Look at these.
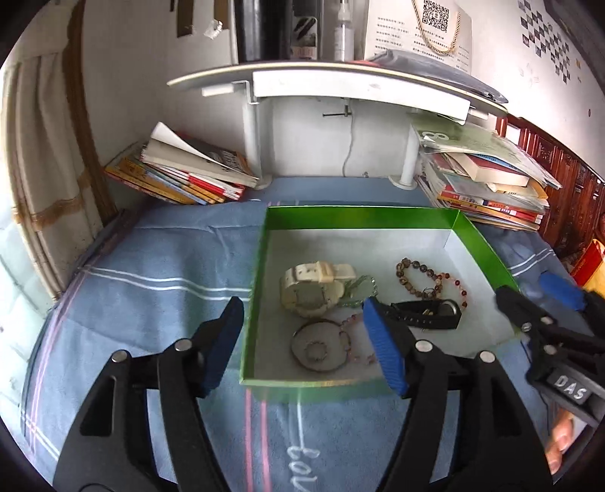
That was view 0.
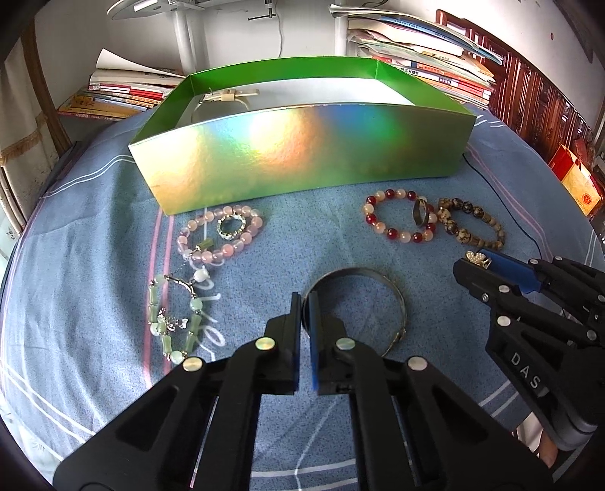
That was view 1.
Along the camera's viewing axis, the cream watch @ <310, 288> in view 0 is 8.5 inches out.
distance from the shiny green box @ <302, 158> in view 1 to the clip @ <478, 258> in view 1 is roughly 5.6 inches
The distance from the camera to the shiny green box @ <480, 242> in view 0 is 9.1 inches.
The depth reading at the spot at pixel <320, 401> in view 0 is 6.4 inches.
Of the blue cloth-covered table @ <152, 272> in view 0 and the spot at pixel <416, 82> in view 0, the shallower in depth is the spot at pixel <416, 82> in view 0.
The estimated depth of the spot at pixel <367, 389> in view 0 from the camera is 5.5 inches.
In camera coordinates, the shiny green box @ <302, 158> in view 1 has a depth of 6.0 inches.
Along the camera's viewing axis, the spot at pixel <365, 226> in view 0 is 11.4 inches out.
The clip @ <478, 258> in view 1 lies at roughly 5.0 inches from the camera.
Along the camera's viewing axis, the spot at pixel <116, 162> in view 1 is 8.7 inches out.
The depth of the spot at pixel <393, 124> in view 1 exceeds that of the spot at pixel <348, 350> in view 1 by 2.7 inches.
